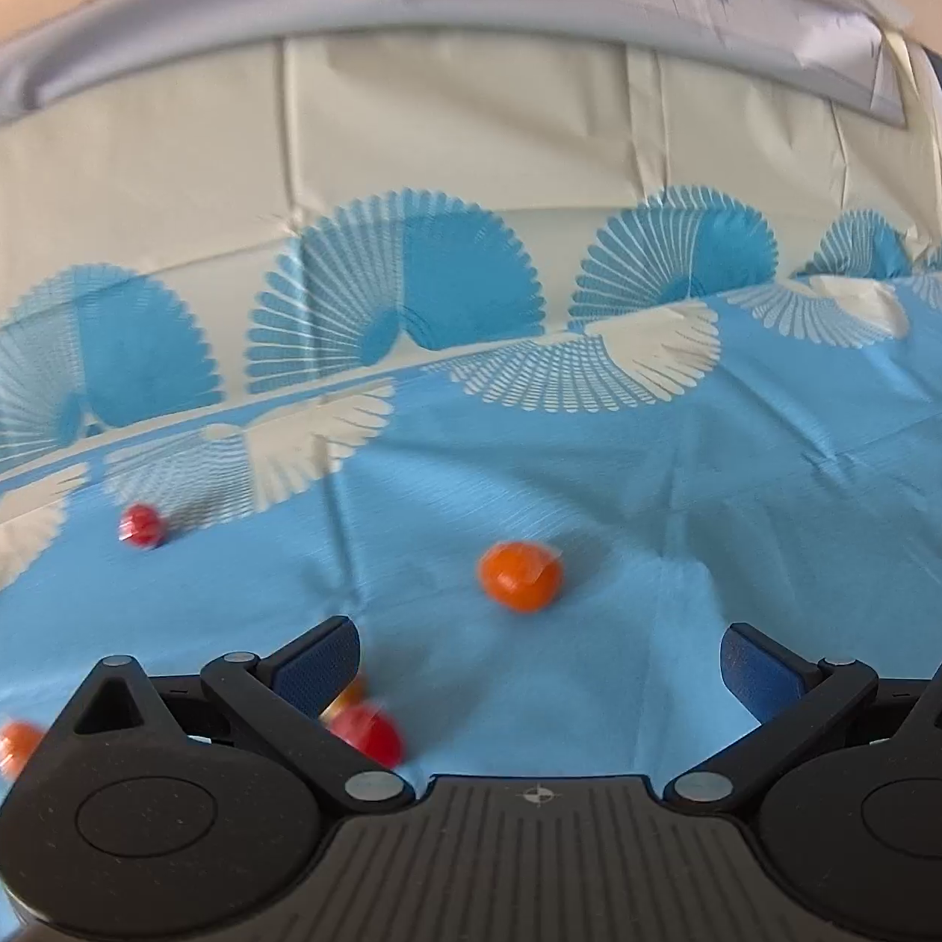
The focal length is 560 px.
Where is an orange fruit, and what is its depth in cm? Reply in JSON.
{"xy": [518, 574], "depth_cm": 25.7}
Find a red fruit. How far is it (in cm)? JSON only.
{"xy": [360, 725], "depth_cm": 20.4}
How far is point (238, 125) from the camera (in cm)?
33.3
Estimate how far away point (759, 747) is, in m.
0.07
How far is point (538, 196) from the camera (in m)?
0.45
